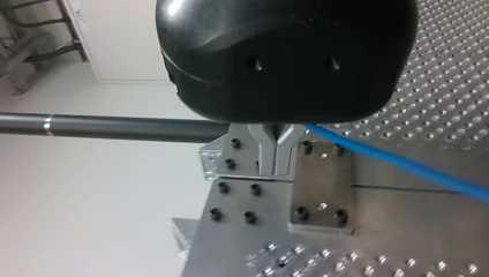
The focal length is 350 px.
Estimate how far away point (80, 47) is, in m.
1.91
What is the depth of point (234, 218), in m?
0.29
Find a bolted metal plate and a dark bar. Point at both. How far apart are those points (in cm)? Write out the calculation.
Bolted metal plate: at (323, 185), depth: about 30.5 cm
Dark bar: at (115, 127), depth: about 45.1 cm
Difference in the image plane: about 24.3 cm
Depth difference = 45.1 - 30.5 = 14.6 cm
Distance = sqrt(difference in the image plane^2 + depth difference^2) = sqrt(24.3^2 + 14.6^2) = 28.3 cm
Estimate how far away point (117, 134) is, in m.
0.45
